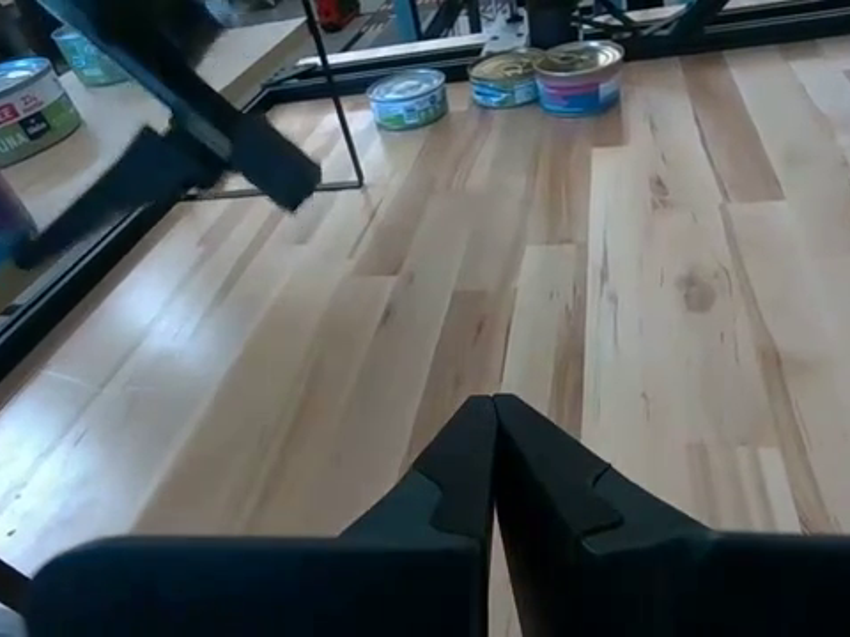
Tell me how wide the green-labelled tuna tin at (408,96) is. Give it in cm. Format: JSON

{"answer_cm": 7.9}

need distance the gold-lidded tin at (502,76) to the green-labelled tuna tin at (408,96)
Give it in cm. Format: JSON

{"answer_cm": 9.9}

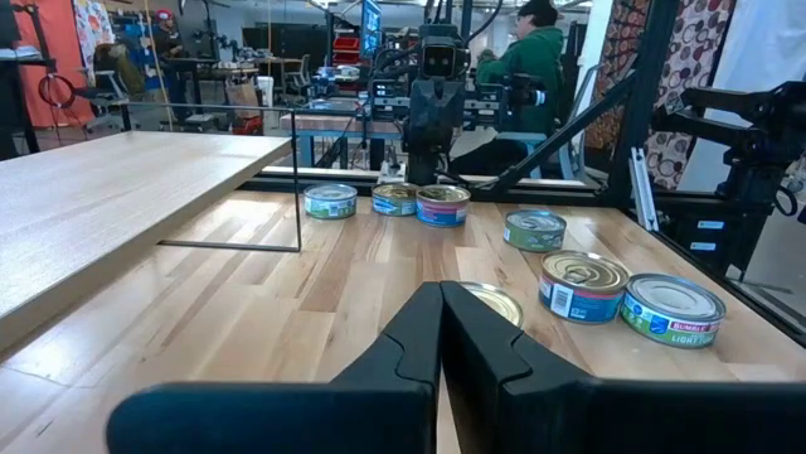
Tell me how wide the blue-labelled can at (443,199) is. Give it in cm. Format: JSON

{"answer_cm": 7.5}

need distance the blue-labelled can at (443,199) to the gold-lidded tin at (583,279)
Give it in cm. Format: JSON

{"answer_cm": 29.1}

